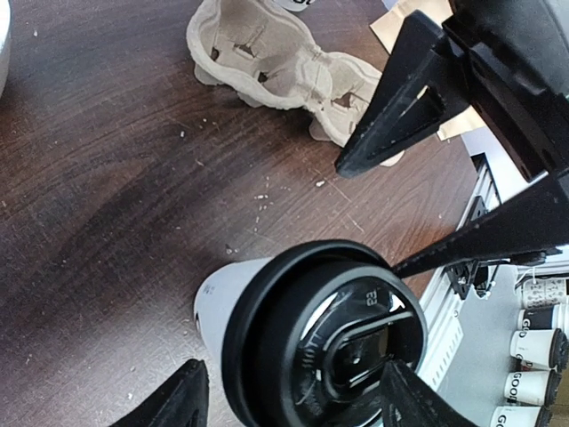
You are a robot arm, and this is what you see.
range to pixel (158,181): 18.5 centimetres
range to pixel (163,275): 17.8 centimetres
range to pixel (204,253): 19.6 centimetres
range to pixel (319,337): 9.0 centimetres
range to pixel (97,254): 15.6 centimetres
range to pixel (212,90): 21.7 centimetres
depth reading for pixel (527,234): 7.0 centimetres
